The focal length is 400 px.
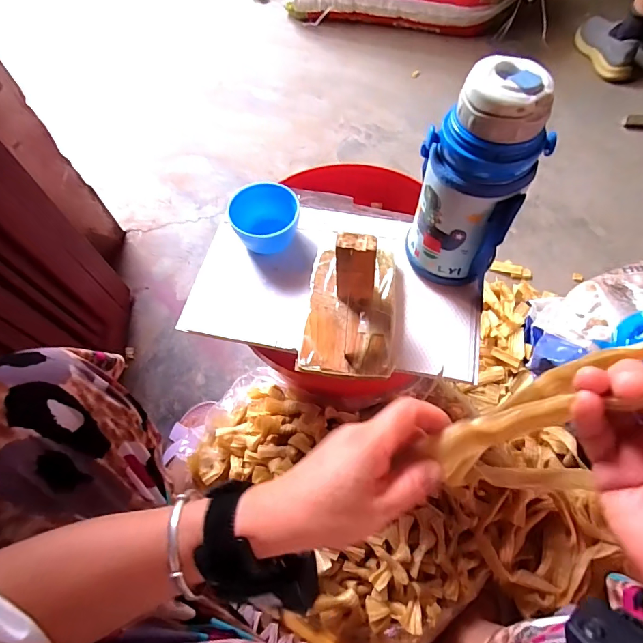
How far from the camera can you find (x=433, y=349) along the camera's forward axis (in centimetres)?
40.6

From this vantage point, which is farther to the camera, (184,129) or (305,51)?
(305,51)

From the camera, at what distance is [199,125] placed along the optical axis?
109.5 centimetres

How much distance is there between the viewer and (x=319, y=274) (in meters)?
0.427

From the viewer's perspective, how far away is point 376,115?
114.5 centimetres

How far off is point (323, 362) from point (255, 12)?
59.58 inches

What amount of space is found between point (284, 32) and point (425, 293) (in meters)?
1.287

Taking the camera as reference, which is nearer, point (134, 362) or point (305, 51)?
point (134, 362)

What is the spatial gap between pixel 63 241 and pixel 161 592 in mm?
613

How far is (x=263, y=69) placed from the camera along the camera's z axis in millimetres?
1235

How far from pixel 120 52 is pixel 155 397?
3.310 ft

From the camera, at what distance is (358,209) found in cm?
50.3

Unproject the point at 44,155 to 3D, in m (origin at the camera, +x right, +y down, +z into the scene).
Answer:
(-0.490, -0.293, 0.710)

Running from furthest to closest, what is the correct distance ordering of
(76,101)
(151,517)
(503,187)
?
(76,101)
(503,187)
(151,517)

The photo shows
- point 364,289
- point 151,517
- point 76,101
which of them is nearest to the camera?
point 151,517

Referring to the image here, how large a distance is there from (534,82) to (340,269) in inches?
7.94

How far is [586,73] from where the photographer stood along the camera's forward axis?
110.1 cm

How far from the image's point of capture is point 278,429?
1.650 feet

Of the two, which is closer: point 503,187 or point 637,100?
point 503,187

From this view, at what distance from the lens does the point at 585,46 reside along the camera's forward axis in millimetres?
1176

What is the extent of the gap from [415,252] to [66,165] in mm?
709

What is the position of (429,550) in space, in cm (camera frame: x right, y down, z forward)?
(13.1, 27.7, 48.5)

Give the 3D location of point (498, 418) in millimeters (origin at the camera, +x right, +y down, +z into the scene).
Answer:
(110, 61, 250)
